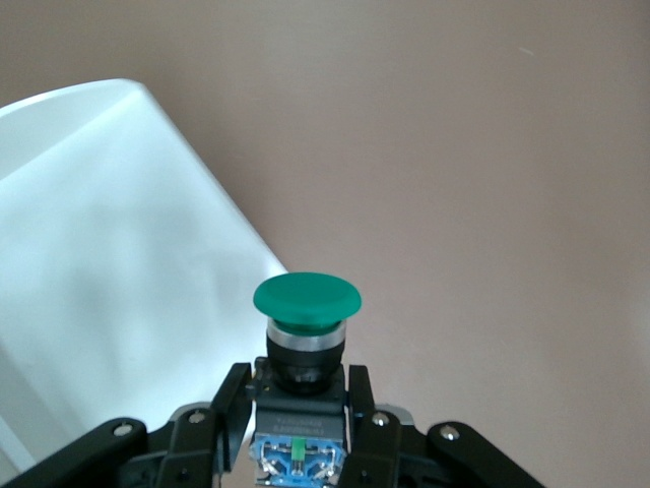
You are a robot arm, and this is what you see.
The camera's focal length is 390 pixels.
| the green cap at (306, 298) depth (from camera) | 134 mm |
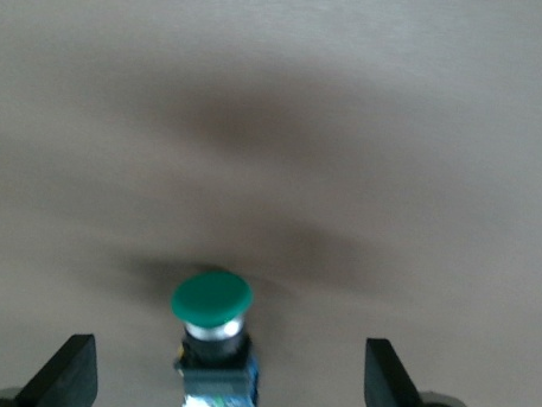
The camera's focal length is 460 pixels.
| the point at (268, 252) depth (from camera) | 233 mm |
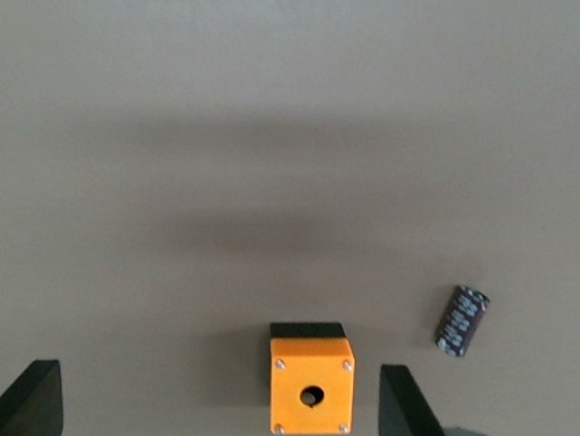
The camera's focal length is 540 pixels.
| the small black block at (461, 323) depth (from camera) | 523 mm |
